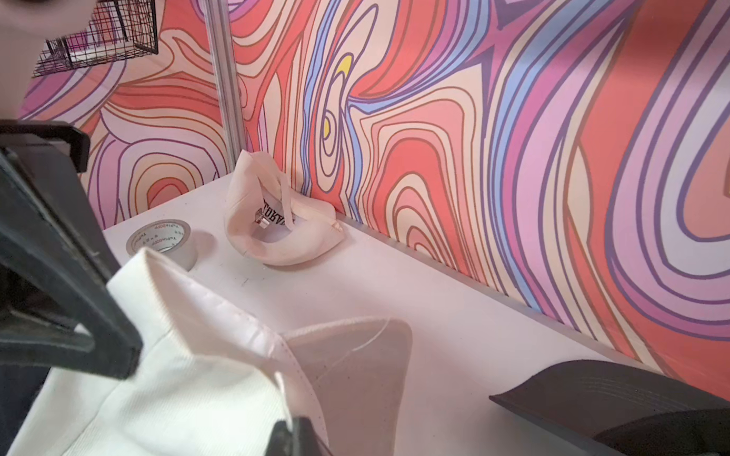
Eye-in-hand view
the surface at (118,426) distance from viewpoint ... 0.11 m
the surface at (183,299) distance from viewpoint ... 0.10 m
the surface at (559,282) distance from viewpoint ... 0.50 m
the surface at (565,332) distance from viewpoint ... 0.50 m
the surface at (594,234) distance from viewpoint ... 0.46 m
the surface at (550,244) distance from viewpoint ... 0.49 m
